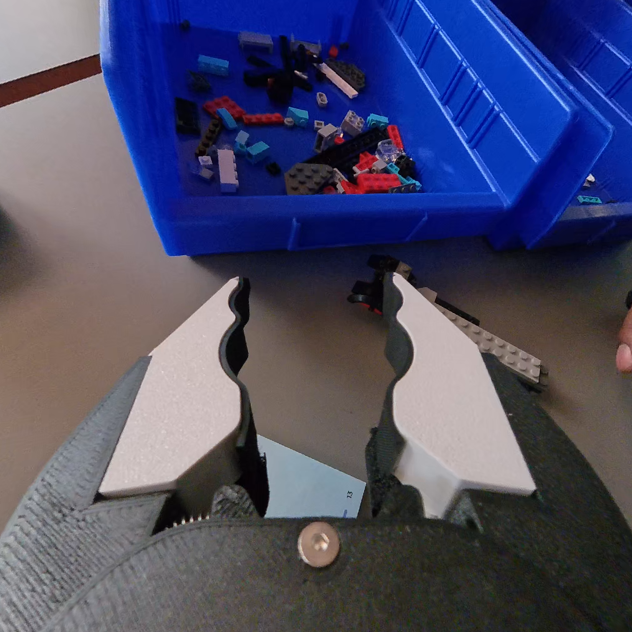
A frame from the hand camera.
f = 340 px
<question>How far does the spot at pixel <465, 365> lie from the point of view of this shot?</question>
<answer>roughly 0.09 m</answer>
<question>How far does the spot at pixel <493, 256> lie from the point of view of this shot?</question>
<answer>roughly 0.26 m</answer>
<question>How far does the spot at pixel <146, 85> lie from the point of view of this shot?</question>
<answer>roughly 0.15 m</answer>
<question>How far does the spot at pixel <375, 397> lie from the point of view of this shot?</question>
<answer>roughly 0.18 m</answer>
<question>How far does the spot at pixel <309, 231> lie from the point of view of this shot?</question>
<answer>roughly 0.18 m</answer>
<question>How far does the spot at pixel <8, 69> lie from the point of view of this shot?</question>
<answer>roughly 0.24 m</answer>
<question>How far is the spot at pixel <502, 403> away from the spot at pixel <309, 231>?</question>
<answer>roughly 0.13 m</answer>
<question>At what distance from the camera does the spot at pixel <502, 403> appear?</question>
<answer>roughly 0.08 m</answer>
